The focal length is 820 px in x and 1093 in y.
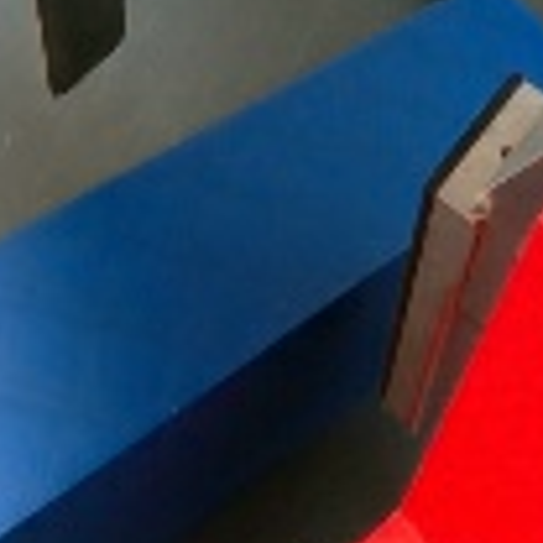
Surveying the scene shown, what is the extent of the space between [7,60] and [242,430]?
4.43 inches

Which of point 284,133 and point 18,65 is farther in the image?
point 18,65

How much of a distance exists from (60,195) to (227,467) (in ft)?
0.236

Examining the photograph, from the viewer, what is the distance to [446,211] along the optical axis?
105 mm

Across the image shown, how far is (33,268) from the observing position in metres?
0.132

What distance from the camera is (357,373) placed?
167 millimetres

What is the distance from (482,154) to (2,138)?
0.129 meters

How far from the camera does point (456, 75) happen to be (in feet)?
0.581

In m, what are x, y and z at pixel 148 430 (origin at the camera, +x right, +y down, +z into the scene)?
(-0.019, 0.018, 0.121)

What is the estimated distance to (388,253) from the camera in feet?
0.486

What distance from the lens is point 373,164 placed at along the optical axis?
0.159m

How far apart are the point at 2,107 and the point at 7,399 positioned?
100 mm

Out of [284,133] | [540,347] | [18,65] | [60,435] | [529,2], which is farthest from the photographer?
[529,2]

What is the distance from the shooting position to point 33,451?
4.53 inches

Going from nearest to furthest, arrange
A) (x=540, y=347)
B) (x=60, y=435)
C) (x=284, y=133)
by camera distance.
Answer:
1. (x=540, y=347)
2. (x=60, y=435)
3. (x=284, y=133)

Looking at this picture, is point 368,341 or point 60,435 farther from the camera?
point 368,341

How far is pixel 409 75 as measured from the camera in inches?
6.87

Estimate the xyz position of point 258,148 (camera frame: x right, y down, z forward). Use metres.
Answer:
(-0.003, -0.017, 0.155)

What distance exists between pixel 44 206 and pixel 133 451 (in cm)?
8.2

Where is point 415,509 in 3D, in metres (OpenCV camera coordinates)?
(0.014, 0.018, 0.082)

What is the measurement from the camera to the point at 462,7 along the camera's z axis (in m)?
0.190
